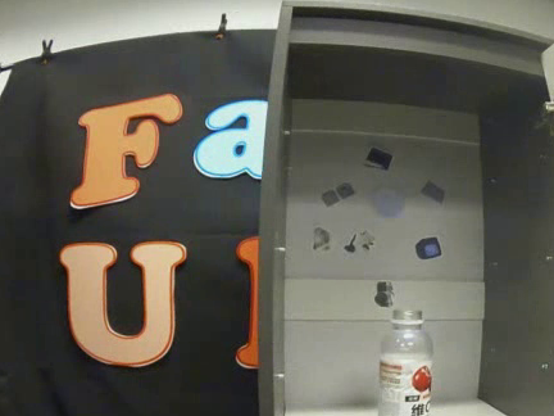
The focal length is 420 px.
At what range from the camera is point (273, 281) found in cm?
39.2

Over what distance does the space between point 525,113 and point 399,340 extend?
445 millimetres

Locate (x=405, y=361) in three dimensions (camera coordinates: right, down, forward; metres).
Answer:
(0.146, 0.196, 0.419)

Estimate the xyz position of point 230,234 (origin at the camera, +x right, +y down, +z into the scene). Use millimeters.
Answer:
(-101, 62, 879)

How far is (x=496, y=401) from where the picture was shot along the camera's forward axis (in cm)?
52.8

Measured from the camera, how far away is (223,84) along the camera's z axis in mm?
1010

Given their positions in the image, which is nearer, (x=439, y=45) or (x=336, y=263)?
(x=439, y=45)

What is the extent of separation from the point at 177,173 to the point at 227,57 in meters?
0.392

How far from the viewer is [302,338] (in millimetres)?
657

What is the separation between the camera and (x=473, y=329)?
0.637 m

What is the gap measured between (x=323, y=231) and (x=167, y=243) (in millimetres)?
368

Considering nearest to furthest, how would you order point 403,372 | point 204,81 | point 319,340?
point 403,372
point 319,340
point 204,81

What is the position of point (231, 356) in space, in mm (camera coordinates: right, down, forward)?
(-103, 344, 800)

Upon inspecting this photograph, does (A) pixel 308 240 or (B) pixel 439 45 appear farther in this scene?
(A) pixel 308 240

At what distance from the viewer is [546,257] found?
46.3cm

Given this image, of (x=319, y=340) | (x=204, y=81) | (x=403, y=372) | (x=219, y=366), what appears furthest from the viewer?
(x=204, y=81)

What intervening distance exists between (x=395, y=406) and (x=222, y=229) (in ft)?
1.890

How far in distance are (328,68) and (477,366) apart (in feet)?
2.064

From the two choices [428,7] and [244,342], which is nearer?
[244,342]

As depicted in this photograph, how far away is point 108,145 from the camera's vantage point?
963mm

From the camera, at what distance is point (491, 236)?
65.1cm

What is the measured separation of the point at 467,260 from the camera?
0.683 metres

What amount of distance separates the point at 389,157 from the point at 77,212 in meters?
0.723
